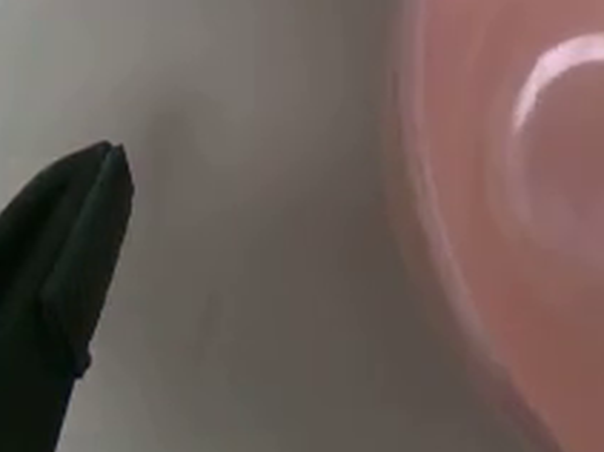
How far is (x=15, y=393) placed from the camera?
0.096m

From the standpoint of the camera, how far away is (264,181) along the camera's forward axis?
195 millimetres

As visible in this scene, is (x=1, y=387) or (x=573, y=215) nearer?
(x=1, y=387)

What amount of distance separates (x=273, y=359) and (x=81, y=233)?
0.280 feet

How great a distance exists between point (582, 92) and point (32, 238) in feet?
0.433

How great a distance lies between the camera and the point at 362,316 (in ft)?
0.641

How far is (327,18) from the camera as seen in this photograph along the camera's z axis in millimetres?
201

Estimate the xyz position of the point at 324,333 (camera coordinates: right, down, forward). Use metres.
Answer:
(0.005, 0.022, 0.194)

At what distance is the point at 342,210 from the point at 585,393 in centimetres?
6.1

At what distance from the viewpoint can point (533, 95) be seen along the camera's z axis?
0.197 m

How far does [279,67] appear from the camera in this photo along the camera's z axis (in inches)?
7.83

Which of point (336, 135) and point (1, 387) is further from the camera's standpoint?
point (336, 135)

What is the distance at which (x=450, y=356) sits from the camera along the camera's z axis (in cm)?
19.7

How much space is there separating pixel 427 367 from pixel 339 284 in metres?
0.026

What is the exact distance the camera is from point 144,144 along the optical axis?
0.631 feet

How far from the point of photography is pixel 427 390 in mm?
196

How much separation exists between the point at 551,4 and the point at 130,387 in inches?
4.51

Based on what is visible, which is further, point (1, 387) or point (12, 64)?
point (12, 64)

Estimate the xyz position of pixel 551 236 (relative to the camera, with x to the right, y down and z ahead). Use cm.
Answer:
(5.4, 0.2, 20.0)

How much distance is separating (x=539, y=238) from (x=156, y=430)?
0.087m

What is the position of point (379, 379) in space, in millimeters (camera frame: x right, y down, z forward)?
(16, 32, 195)
